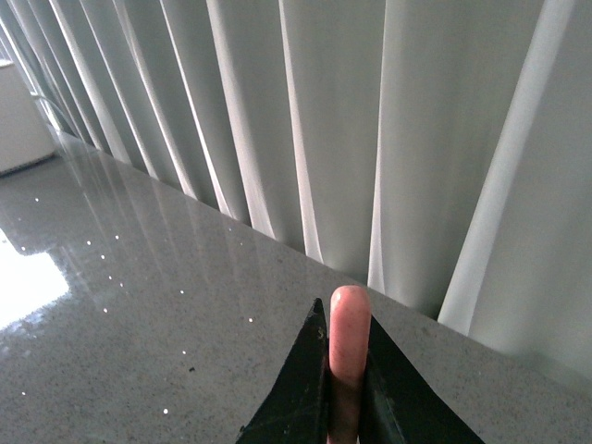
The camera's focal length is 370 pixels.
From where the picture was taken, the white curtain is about 42cm away.
